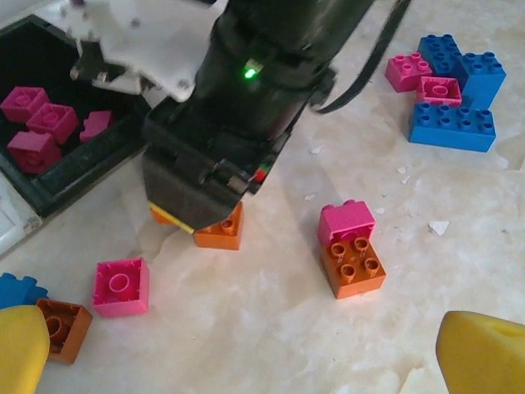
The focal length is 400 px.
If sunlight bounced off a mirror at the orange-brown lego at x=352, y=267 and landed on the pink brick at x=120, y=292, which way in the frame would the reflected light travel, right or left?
left
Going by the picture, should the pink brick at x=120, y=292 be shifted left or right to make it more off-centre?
left
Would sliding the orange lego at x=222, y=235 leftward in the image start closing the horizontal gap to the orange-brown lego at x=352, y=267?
no
